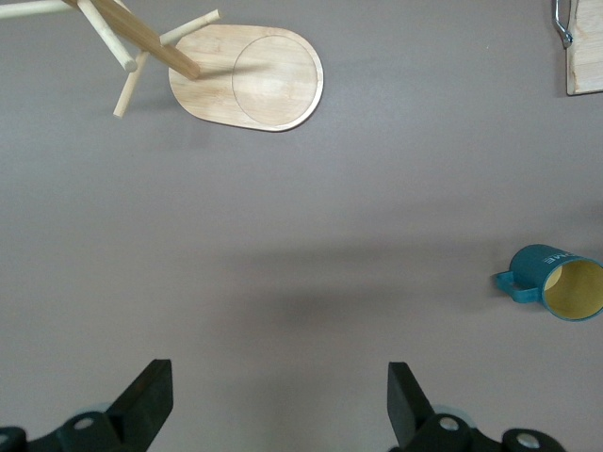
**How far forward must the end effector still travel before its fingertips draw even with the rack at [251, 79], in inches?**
I'd say 14.3 inches.

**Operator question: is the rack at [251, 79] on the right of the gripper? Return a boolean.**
False

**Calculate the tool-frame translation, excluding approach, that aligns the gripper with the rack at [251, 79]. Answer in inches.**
Go 2.5 inches to the left and 9.5 inches up.

